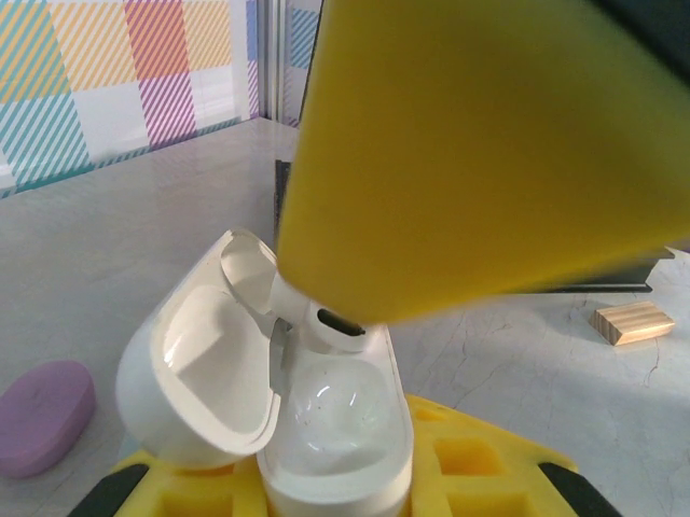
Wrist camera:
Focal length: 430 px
(1) Which direction, left or right, is a sideways-moving arm going if it passes over the small wooden block near [636, 322] before the lid?
Solution: Left
(2) Would the small wooden block near [636, 322] take up more of the picture if it were relocated to the lid's position?
Solution: Yes
(3) If I put my fingers on the left side of the small wooden block near [636, 322], from the camera's view, are they between the small wooden block near [636, 322] and the lid?
Solution: Yes
(4) For which would a laser rangefinder at the camera measure a shorter light flight time: the lid or the small wooden block near [636, 322]?
Solution: The lid
